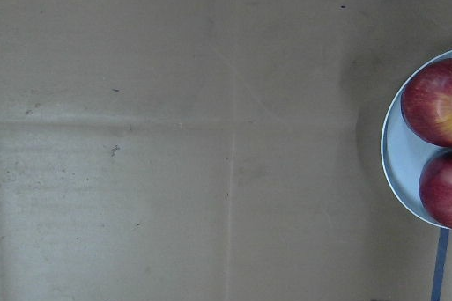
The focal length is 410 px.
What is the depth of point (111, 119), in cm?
41.4
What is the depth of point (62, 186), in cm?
42.5
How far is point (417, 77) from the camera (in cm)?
36.7
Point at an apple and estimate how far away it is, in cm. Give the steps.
Position in the image: (447, 99)
Opposite edges: (445, 59), (445, 146)
Size in the image = 146 − 59 = 87 px
True size ≈ 7.6 cm
Distance from the camera = focal length × true size ÷ size in the image = 410 × 7.6 ÷ 87 = 35.8 cm
